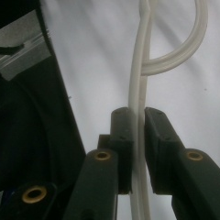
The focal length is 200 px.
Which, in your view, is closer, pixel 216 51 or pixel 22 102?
pixel 216 51

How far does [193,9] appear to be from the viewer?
0.714ft

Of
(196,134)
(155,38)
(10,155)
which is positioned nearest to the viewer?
(196,134)

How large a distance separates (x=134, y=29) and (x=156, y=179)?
0.664 feet

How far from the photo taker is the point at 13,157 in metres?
0.275

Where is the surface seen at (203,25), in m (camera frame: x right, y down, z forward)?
(0.096, -0.088, 0.201)

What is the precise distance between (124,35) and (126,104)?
0.093m

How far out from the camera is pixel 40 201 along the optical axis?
5.4 cm

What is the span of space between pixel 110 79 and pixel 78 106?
48 mm

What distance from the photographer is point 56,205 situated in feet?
0.182

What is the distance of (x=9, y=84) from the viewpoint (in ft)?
1.216

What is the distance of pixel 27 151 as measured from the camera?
0.282m

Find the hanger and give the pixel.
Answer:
(137,92)

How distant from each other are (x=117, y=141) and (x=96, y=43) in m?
0.202

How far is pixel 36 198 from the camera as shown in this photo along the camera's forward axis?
55 millimetres

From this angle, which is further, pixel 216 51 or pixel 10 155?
pixel 10 155

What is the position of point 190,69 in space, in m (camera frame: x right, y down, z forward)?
(0.079, -0.040, 0.193)

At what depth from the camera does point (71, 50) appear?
266 millimetres
